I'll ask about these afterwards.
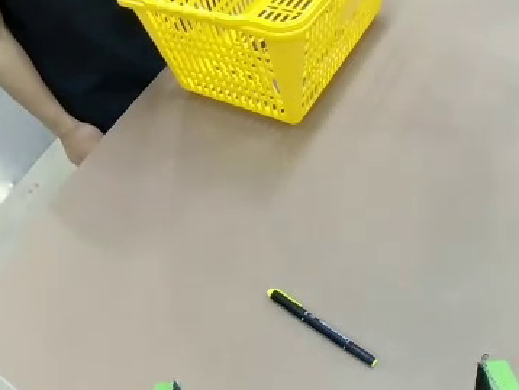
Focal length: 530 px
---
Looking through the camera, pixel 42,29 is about 78.1 cm away.
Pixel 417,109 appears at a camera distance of 65.9 cm.
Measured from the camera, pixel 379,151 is 62.8 cm away.
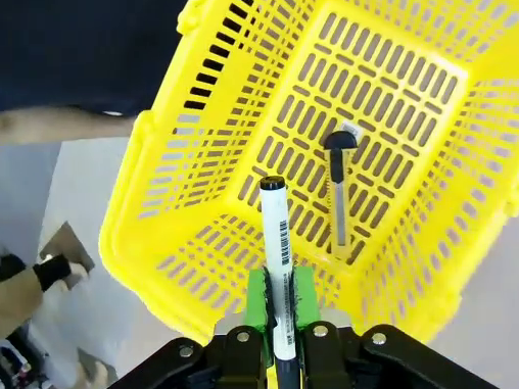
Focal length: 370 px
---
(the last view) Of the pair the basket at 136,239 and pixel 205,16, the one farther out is the basket at 136,239.
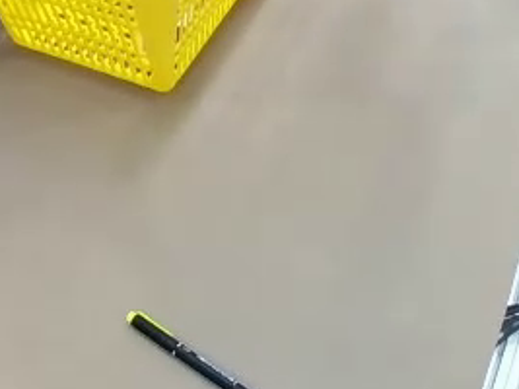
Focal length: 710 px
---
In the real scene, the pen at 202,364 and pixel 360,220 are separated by 18.4 cm, point to point.
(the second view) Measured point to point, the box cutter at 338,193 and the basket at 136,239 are 21.7 cm apart.
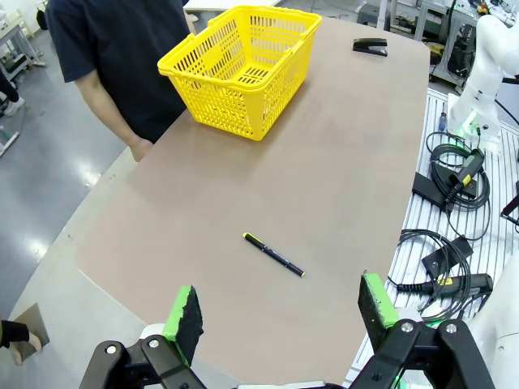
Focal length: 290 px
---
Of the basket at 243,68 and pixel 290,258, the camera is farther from the basket at 243,68.
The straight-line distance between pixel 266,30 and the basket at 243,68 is 13.6 cm.
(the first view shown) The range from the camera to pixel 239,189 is 62.5 cm.
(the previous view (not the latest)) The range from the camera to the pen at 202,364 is 50.9 cm.
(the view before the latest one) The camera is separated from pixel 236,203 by 59.8 cm.
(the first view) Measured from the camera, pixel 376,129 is 64.8 cm away.
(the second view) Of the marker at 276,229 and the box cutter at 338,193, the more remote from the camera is the box cutter.
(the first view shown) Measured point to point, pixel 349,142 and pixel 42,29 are 52.8 cm apart.
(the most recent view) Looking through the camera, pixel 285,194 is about 58.5 cm away.
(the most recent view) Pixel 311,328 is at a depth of 44.7 cm.
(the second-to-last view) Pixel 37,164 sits 61.5 cm from the camera.
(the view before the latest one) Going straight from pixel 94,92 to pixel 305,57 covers 21.2 cm.
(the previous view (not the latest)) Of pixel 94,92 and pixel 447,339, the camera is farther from pixel 94,92.
